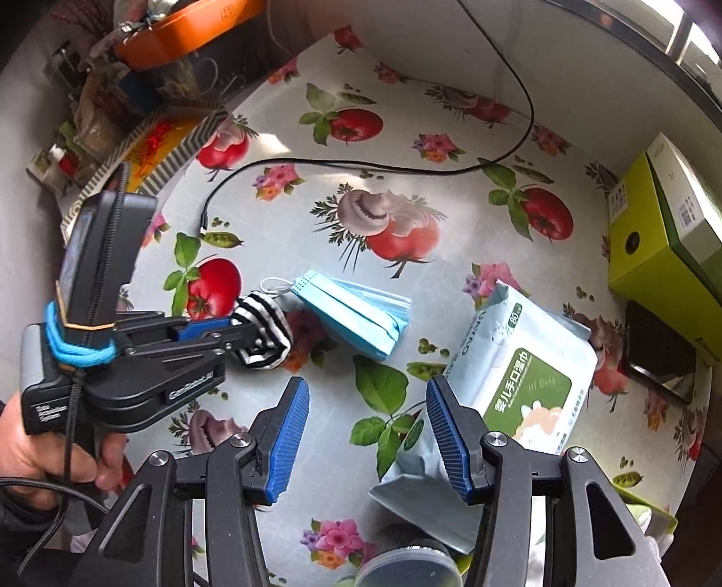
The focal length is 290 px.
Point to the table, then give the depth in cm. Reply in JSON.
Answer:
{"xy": [366, 151], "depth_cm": 29.6}

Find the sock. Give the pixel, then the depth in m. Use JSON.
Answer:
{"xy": [265, 334], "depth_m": 0.211}

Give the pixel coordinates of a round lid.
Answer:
(408, 576)

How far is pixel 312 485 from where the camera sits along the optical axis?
188 mm

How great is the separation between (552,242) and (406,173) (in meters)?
0.167

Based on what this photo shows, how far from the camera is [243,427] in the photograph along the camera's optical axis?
0.207 m

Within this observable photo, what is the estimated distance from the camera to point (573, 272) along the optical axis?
0.754 feet

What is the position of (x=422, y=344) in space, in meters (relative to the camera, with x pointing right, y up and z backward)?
(0.048, -0.040, -0.220)

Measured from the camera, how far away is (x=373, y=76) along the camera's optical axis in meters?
0.337

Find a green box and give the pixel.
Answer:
[671, 251]

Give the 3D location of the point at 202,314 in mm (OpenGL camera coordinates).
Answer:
(-152, -18, -247)

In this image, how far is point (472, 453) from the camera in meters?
0.068

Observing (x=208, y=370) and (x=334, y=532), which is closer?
(x=208, y=370)

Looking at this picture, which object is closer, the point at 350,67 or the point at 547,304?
the point at 547,304

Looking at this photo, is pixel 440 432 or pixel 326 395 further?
pixel 326 395

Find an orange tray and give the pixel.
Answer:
(187, 21)

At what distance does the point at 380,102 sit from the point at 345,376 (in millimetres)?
342

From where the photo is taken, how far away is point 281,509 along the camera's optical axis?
7.13 inches

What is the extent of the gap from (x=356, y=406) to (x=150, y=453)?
22.4cm

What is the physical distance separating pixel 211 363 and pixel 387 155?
266 mm

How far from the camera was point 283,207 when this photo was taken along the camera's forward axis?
0.909 ft

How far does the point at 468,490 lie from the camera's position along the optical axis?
0.198 feet
